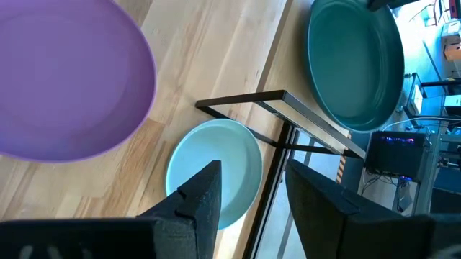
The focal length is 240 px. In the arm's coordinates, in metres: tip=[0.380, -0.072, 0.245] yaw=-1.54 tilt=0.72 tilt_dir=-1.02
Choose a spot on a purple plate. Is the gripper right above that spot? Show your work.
Purple plate: pixel (77, 67)
Where the gripper would land: (127, 139)
Error right in the picture ≈ -0.055 m
Error up in the picture ≈ 0.088 m
Picture right, in the arm's axes = (cos(yaw), sin(yaw)) = (cos(-1.54), sin(-1.54)) = (0.031, -1.000)
Picture up, in the arm's axes = (-sin(yaw), cos(yaw)) = (1.000, 0.031)
Move = error right · picture right + error up · picture up = -0.055 · (0.031, -1.000) + 0.088 · (1.000, 0.031) = (0.086, 0.058) m
Goal = tip + move = (0.380, -0.072) + (0.086, 0.058) = (0.466, -0.014) m
Distance to move = √(0.086² + 0.058²) = 0.104 m
Lined up (within 0.02 m)? 0.104 ≥ 0.02, so no
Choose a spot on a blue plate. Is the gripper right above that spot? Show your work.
Blue plate: pixel (221, 140)
Where the gripper would land: (127, 139)
Error right in the picture ≈ 0.151 m
Error up in the picture ≈ -0.008 m
Picture right, in the arm's axes = (cos(yaw), sin(yaw)) = (cos(-1.54), sin(-1.54)) = (0.031, -1.000)
Picture up, in the arm's axes = (-sin(yaw), cos(yaw)) = (1.000, 0.031)
Move = error right · picture right + error up · picture up = 0.151 · (0.031, -1.000) + (-0.008) · (1.000, 0.031) = (-0.003, -0.151) m
Goal = tip + move = (0.380, -0.072) + (-0.003, -0.151) = (0.377, -0.223) m
Distance to move = √((-0.003)² + (-0.151)²) = 0.151 m
Lined up (within 0.02 m)? 0.151 ≥ 0.02, so no
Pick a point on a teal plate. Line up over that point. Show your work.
Teal plate: pixel (353, 43)
Where the gripper would land: (127, 139)
Error right in the picture ≈ 0.267 m
Error up in the picture ≈ 0.138 m
Picture right, in the arm's axes = (cos(yaw), sin(yaw)) = (cos(-1.54), sin(-1.54)) = (0.031, -1.000)
Picture up, in the arm's axes = (-sin(yaw), cos(yaw)) = (1.000, 0.031)
Move = error right · picture right + error up · picture up = 0.267 · (0.031, -1.000) + 0.138 · (1.000, 0.031) = (0.146, -0.263) m
Goal = tip + move = (0.380, -0.072) + (0.146, -0.263) = (0.526, -0.335) m
Distance to move = √(0.146² + (-0.263)²) = 0.301 m
Already lined up (within 0.02 m)? 0.301 ≥ 0.02, so no
